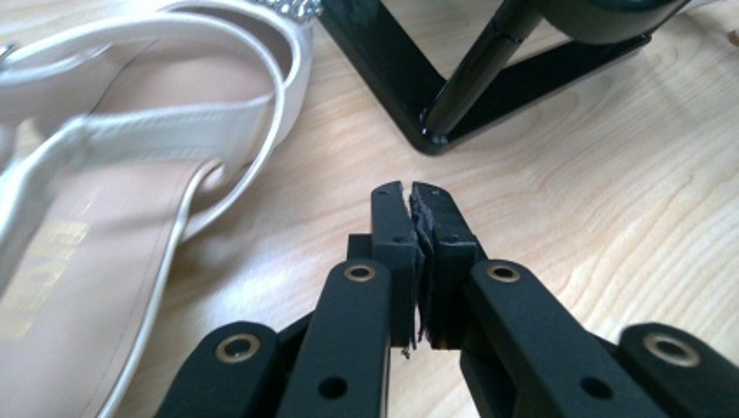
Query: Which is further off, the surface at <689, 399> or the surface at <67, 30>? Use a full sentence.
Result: For the surface at <689, 399> versus the surface at <67, 30>, the deeper object is the surface at <67, 30>.
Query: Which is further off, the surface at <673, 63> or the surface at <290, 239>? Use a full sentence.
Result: For the surface at <673, 63> versus the surface at <290, 239>, the deeper object is the surface at <673, 63>.
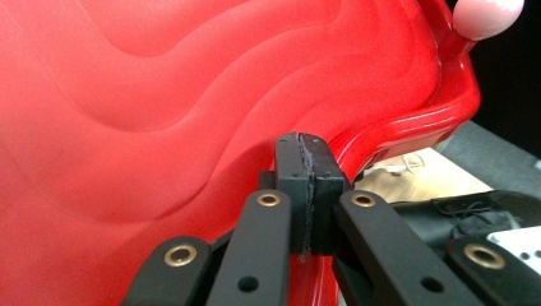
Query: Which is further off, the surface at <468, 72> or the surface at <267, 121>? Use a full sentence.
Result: For the surface at <468, 72> versus the surface at <267, 121>, the deeper object is the surface at <468, 72>.
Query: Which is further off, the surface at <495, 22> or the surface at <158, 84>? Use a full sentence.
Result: For the surface at <495, 22> versus the surface at <158, 84>, the deeper object is the surface at <495, 22>.
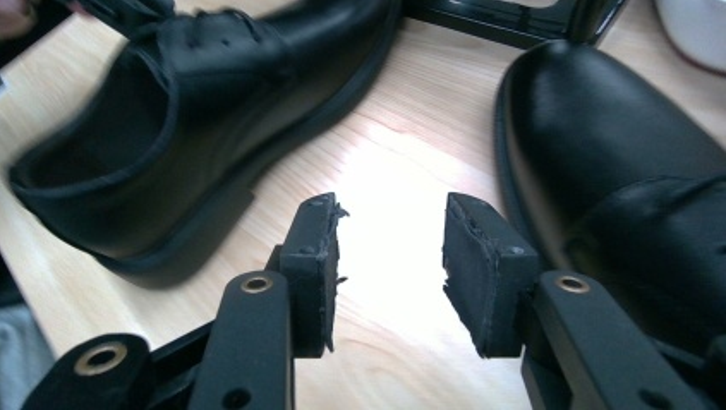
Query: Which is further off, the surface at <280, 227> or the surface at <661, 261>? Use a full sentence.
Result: For the surface at <280, 227> versus the surface at <661, 261>, the deeper object is the surface at <280, 227>.
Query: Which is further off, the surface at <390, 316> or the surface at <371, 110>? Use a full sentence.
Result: For the surface at <390, 316> versus the surface at <371, 110>, the deeper object is the surface at <371, 110>.
